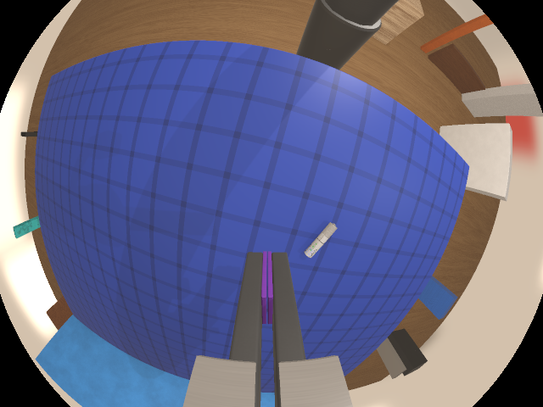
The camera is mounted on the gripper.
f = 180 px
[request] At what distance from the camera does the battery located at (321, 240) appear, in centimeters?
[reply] 18.1 cm
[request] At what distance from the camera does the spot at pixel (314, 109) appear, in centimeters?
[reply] 15.8 cm
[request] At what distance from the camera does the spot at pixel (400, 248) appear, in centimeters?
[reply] 20.4 cm
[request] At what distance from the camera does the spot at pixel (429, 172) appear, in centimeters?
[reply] 17.9 cm
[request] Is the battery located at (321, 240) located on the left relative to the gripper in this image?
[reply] No
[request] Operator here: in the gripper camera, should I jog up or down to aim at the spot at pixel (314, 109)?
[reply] Up
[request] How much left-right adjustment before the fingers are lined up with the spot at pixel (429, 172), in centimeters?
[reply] Right 22.8 cm
